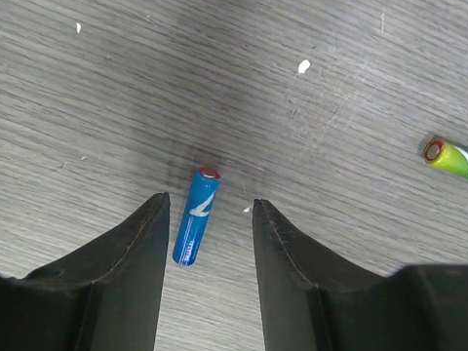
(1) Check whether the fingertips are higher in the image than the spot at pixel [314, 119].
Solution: no
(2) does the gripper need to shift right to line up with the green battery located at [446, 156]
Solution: yes
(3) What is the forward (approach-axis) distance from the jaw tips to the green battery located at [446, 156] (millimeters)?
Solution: ~8 mm
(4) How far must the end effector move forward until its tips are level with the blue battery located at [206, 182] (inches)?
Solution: ~0.2 in
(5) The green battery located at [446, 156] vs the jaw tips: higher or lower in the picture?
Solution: higher
